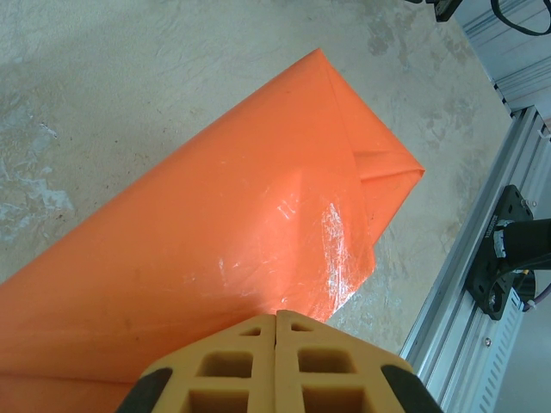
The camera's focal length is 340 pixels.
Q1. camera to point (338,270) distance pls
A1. 0.11 metres

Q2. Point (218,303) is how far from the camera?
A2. 0.09 metres

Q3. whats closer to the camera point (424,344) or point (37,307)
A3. point (37,307)

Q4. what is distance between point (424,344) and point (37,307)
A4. 0.37 metres

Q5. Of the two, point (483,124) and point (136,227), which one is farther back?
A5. point (483,124)

